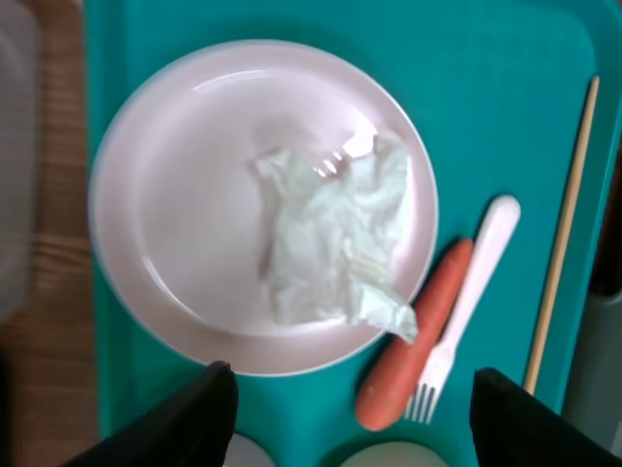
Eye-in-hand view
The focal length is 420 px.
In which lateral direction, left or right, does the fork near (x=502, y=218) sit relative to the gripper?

right

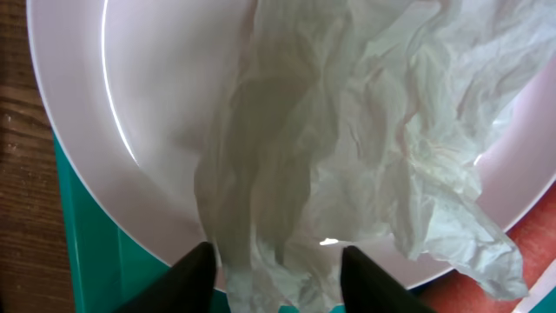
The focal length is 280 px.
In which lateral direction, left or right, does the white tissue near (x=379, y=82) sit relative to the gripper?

right

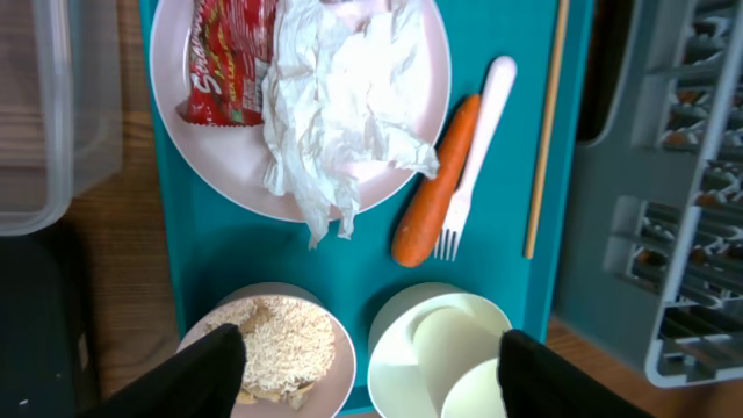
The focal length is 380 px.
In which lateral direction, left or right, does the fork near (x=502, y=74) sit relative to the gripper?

right

